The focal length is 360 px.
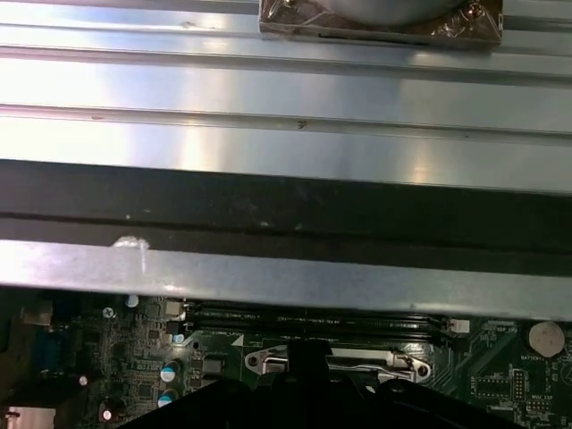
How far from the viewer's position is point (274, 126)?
0.784 feet

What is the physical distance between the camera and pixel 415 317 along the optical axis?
0.648 feet

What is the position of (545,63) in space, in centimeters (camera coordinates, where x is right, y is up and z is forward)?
(17.8, 10.7, 23.9)

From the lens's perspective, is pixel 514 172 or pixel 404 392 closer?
pixel 404 392

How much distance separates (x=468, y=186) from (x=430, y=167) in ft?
0.09

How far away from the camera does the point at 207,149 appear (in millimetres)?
235

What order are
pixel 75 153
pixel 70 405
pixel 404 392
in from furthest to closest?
pixel 75 153
pixel 70 405
pixel 404 392

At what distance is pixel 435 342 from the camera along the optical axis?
19.8cm

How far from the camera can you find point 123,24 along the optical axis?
23.8 cm

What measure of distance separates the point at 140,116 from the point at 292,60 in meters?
0.11

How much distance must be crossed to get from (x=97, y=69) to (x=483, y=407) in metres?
0.32

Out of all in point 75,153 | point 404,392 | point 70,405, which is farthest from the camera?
point 75,153

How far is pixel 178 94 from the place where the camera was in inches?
9.30

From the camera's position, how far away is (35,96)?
23.2cm

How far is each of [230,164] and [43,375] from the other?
0.16 metres

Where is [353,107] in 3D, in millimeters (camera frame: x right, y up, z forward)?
(46, 75, 238)

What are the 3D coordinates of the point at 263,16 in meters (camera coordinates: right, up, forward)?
(-0.014, 0.134, 0.232)

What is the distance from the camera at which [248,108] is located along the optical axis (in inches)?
9.33

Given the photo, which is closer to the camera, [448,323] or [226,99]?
[448,323]

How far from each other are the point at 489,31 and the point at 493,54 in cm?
1.6

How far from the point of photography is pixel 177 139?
235mm

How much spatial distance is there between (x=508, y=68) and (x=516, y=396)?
0.684 ft
